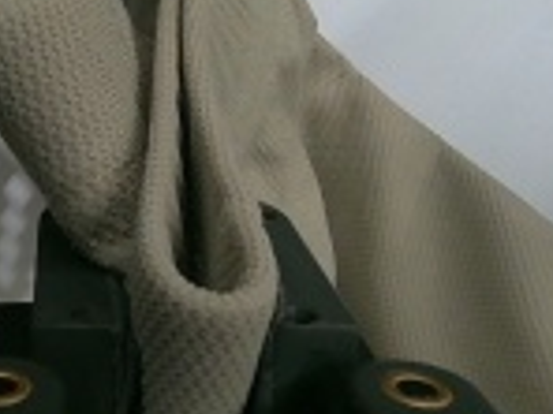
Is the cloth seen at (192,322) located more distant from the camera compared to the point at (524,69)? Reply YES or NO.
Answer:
NO
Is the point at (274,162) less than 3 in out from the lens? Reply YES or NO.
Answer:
NO
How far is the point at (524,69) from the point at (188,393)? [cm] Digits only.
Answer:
40
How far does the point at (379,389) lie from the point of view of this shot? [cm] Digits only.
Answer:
7
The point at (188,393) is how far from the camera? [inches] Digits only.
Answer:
3
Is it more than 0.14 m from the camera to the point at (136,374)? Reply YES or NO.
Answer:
NO
